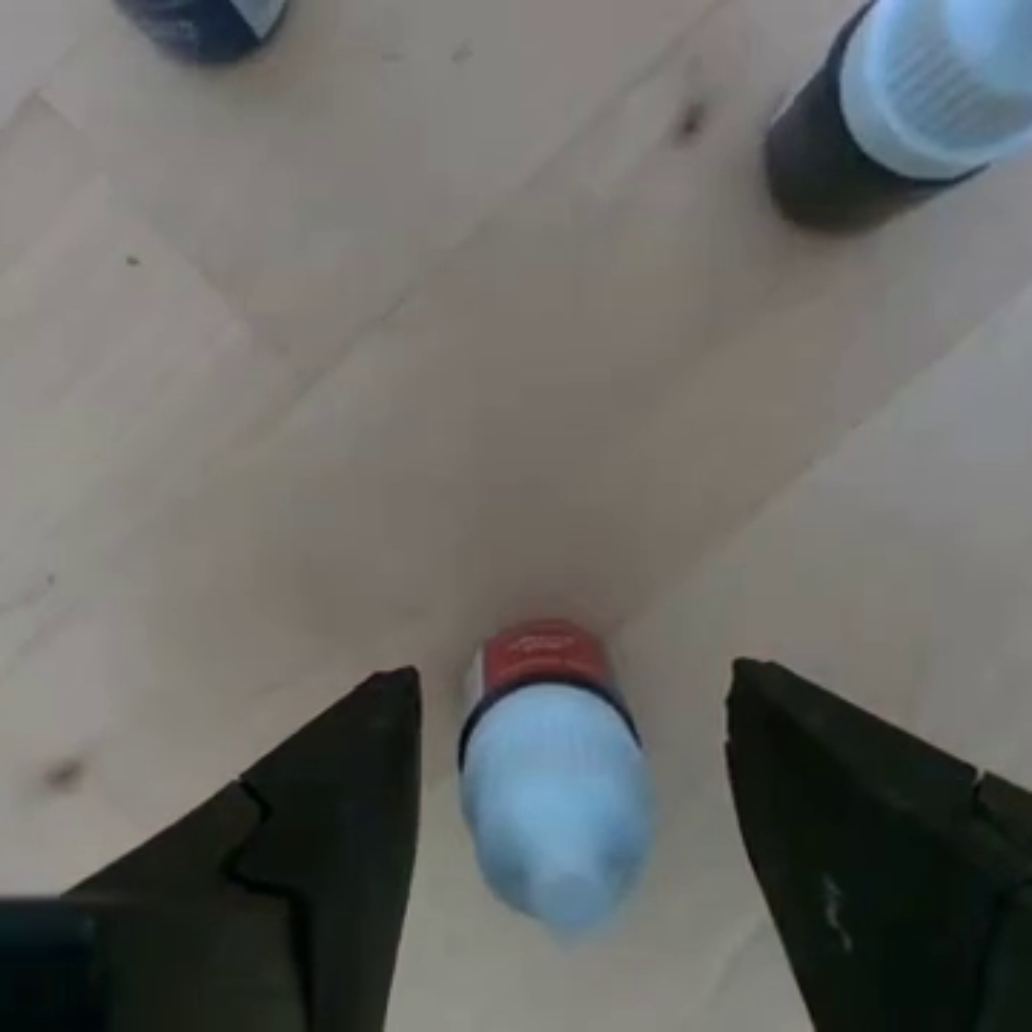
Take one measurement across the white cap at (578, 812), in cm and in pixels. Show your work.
True size ≈ 1.6 cm
Opposite edges: (465, 812), (649, 812)
Size in pixels = 649 - 465 = 184 px
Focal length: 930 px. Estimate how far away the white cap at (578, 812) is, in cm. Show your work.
Depth = focal length × true size / size in pixels = 930 × 1.6 / 184 = 8.1 cm
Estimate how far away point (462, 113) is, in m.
0.10
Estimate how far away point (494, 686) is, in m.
0.09
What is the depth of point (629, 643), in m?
0.11
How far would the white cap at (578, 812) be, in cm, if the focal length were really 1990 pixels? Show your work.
Depth = focal length × true size / size in pixels = 1990 × 1.6 / 184 = 17.3 cm
